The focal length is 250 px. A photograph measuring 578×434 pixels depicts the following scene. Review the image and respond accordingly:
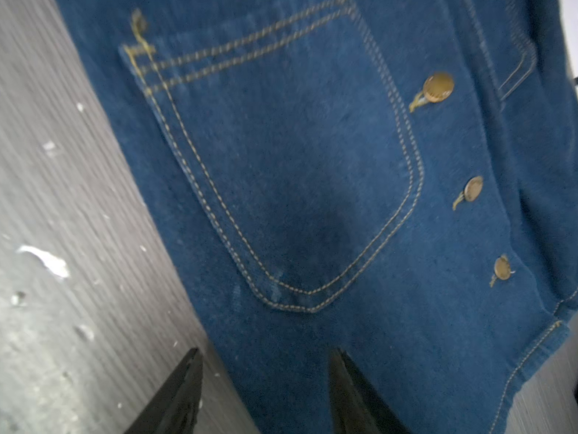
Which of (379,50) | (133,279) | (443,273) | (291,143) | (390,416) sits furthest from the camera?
(443,273)

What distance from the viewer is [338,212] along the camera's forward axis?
0.13 metres

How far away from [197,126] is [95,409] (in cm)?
10.6

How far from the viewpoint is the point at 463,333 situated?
0.629 ft

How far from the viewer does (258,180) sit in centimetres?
11.0

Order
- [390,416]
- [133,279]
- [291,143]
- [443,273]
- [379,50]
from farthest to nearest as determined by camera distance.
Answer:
[443,273] > [379,50] > [291,143] > [133,279] > [390,416]

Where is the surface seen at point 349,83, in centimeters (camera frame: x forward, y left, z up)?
(13.3, -3.1, 6.5)

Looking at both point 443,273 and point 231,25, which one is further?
point 443,273

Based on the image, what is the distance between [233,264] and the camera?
0.10 meters

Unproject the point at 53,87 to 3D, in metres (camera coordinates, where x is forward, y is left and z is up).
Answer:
(0.081, 0.084, 0.043)

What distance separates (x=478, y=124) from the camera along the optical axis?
0.572ft

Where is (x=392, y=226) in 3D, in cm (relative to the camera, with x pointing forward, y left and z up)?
(15.4, -6.1, -0.6)

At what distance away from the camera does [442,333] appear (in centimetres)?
17.9

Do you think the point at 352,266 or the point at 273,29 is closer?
the point at 273,29

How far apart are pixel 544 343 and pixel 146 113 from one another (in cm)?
35.8

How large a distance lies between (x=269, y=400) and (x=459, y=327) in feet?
0.50

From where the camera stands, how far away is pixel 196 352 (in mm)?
86

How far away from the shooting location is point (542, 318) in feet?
0.79

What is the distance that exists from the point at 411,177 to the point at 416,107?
0.128ft

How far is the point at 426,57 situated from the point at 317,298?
0.14 metres

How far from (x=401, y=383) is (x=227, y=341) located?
11.9cm

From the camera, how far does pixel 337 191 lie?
0.431 ft

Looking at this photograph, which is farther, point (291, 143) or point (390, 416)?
point (291, 143)
